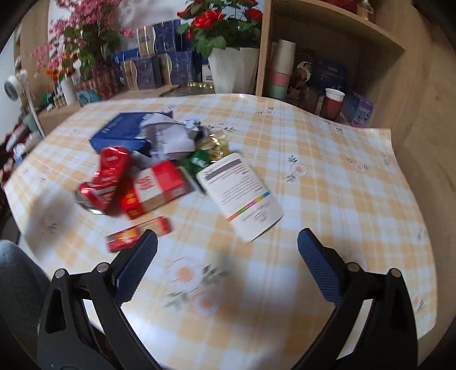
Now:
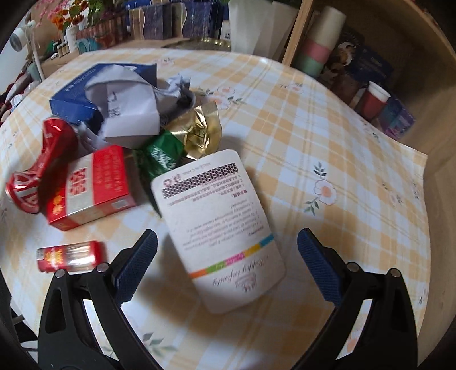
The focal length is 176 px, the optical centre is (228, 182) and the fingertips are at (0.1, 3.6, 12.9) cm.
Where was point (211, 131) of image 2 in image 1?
[222, 146]
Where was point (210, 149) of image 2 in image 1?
[224, 155]
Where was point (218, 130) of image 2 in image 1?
[226, 145]
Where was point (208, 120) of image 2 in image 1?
[220, 141]
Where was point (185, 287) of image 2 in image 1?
[225, 229]
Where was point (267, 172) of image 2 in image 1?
[259, 165]
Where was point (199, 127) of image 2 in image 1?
[216, 145]
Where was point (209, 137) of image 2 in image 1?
[221, 149]
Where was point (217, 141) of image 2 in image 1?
[227, 151]
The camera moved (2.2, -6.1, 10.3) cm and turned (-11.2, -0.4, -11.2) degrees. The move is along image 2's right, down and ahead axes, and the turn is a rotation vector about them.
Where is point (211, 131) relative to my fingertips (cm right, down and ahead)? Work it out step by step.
Match in image 1: (222, 146)
Lens distortion: small
With the camera's turn undone = (222, 146) rotated by (11.2, 0.4, 11.2) degrees = (234, 108)
Parallax in x = 234 − 211 = 23 px
Pixels from centre = 234 − 228 = 6 px
Depth = (focal length × move right − pixels from centre × move ahead) / parallax = (176 × 2.2 − 6 × 10.3) / 23 = (387.2 − 61.8) / 23 = 325.4 / 23 = 14.1 cm
Right of the camera = (x − centre x) × depth / focal length = (211 − 228) × 14.1 / 176 = -1.4 cm
Down from the camera = (y − centre y) × depth / focal length = (131 − 182) × 14.1 / 176 = -4.1 cm
From the fingertips = (right, down, depth) − fingertips = (-1.4, -4.1, 14.1) − (0.1, 3.6, 12.9) = (-1.5, -7.7, 1.2) cm
Between the fingers? no
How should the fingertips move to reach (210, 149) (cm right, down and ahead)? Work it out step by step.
Match in image 1: (224, 155)
Lens distortion: small
With the camera's turn undone = (224, 155) rotated by (11.2, 0.4, 11.2) degrees = (234, 118)
Parallax in y = 118 − 149 = -31 px
Pixels from centre = 118 − 182 = -64 px
Depth = (focal length × move down − pixels from centre × move ahead) / parallax = (176 × (-6.1) − (-64) × 10.3) / (-31) = (-1073.6 − (-659.2)) / (-31) = -414.4 / (-31) = 13.4 cm
Right of the camera = (x − centre x) × depth / focal length = (210 − 228) × 13.4 / 176 = -1.4 cm
Down from the camera = (y − centre y) × depth / focal length = (149 − 182) × 13.4 / 176 = -2.5 cm
From the fingertips = (right, down, depth) − fingertips = (-1.4, -2.5, 13.4) − (0.1, 3.6, 12.9) = (-1.5, -6.1, 0.5) cm
Between the fingers? no
